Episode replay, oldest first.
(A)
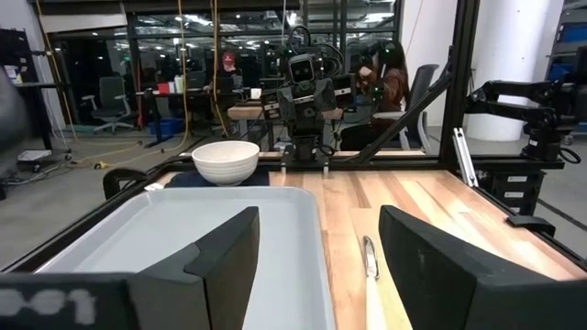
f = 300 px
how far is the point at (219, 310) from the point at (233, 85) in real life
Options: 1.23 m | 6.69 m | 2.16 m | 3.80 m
3.80 m
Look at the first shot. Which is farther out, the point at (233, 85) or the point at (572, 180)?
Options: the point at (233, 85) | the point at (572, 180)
the point at (233, 85)
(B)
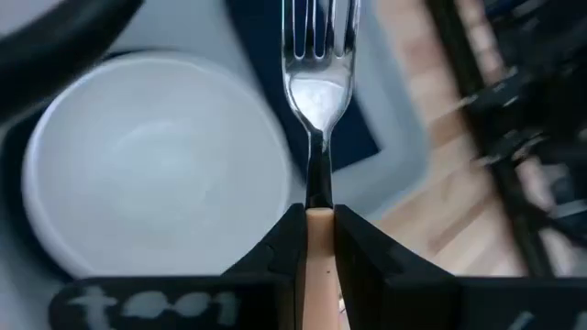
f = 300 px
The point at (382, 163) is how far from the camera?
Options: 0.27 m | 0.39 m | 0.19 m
0.39 m
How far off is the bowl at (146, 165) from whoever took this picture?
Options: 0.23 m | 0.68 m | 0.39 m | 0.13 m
0.23 m
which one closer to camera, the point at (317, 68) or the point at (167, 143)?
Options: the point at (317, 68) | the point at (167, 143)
the point at (317, 68)
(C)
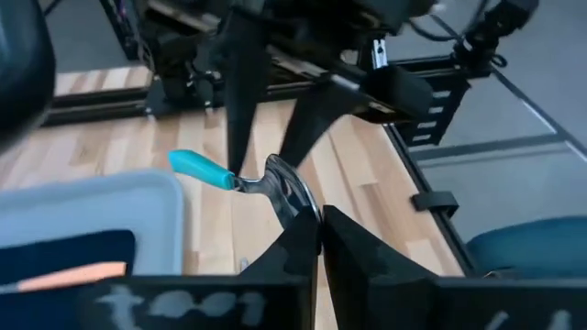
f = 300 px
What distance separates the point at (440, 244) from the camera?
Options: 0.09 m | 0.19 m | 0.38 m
0.38 m
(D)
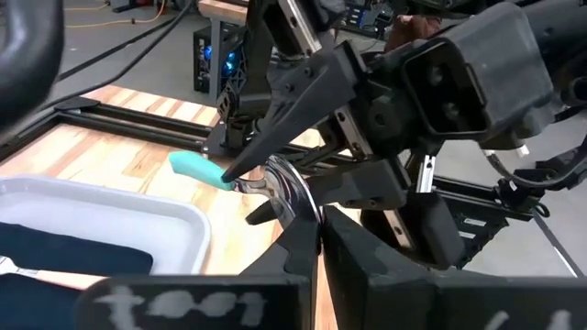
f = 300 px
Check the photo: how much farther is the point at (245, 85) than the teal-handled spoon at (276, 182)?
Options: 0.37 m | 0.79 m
0.37 m
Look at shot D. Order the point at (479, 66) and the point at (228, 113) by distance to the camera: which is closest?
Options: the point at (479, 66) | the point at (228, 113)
the point at (479, 66)
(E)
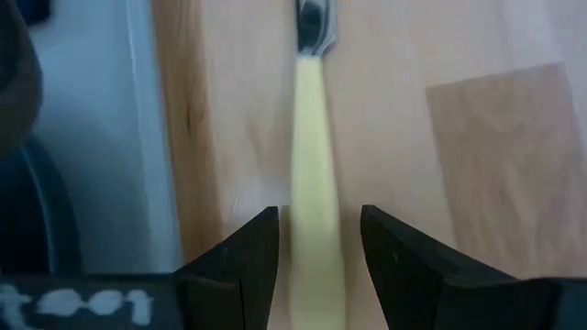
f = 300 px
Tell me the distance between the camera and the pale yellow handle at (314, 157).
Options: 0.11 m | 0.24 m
0.11 m
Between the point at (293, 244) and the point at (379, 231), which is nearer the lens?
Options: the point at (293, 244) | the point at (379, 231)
the point at (379, 231)
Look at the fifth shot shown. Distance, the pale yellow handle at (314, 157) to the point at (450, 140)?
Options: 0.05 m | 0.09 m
0.05 m
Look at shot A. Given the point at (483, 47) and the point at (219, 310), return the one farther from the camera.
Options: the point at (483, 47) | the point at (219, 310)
the point at (483, 47)
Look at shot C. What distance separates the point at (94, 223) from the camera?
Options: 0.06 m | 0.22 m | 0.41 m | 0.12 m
0.41 m
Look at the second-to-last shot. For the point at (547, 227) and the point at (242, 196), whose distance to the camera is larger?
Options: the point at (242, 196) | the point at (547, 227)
the point at (547, 227)
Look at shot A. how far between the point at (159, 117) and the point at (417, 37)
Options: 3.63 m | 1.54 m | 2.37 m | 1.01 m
3.63 m
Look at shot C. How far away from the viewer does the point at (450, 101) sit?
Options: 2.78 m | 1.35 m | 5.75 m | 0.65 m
0.65 m
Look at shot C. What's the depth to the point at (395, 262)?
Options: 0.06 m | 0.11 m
0.06 m
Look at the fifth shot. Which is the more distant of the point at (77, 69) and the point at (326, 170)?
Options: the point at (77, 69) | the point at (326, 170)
the point at (77, 69)
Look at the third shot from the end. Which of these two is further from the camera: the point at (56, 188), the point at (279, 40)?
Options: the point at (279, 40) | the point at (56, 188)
the point at (56, 188)
